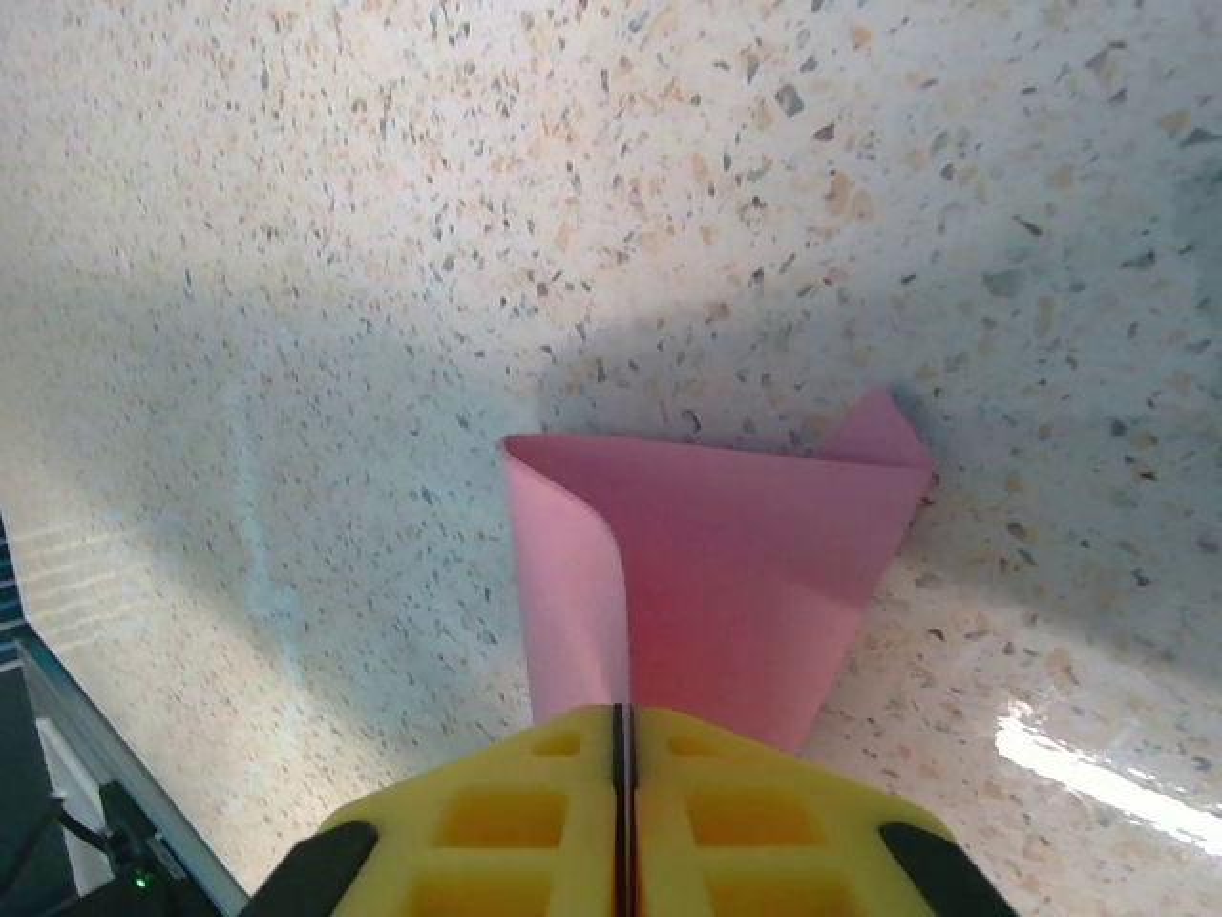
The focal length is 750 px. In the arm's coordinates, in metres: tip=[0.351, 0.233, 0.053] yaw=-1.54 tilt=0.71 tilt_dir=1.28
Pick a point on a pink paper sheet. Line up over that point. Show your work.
Pink paper sheet: at (697, 581)
Where the gripper would land: (771, 633)
Gap right in the image ≈ -0.012 m
Gap up in the image ≈ 0.007 m
Image right, in the arm's axes = (cos(yaw), sin(yaw)) = (cos(-1.54), sin(-1.54)) = (0.031, -1.000)
Image up, in the arm's axes = (-sin(yaw), cos(yaw)) = (1.000, 0.031)
Move = gap right × image right + gap up × image up = -0.012 × (0.031, -1.000) + 0.007 × (1.000, 0.031) = (0.007, 0.012) m
New position = tip + move = (0.351, 0.233) + (0.007, 0.012) = (0.358, 0.245) m
Distance to move = √(0.007² + 0.012²) = 0.014 m
Lined up to begin with (within 0.02 m)? 0.014 < 0.02, so yes
